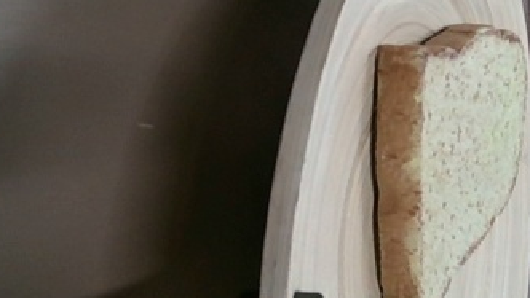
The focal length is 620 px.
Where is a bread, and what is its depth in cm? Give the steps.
Location: (450, 94)
Edge pixels: (447, 288), (454, 25)
Span in pixels = √((454 − 447)² + (288 − 25)²) = 263 px
Real span ≈ 11.4 cm
Distance from the camera = focal length × real span ÷ span in pixels = 620 × 11.4 ÷ 263 = 26.9 cm
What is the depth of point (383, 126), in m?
0.233
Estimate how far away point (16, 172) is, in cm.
15.3
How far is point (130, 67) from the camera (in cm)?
18.2
